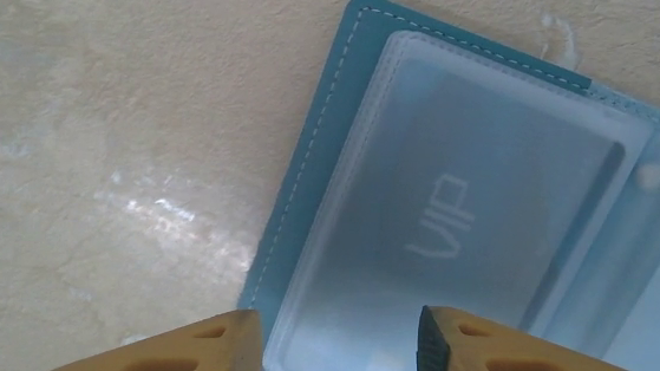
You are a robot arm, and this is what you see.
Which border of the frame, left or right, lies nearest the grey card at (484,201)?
Right.
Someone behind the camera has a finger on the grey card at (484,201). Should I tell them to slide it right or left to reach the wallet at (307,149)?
Left.
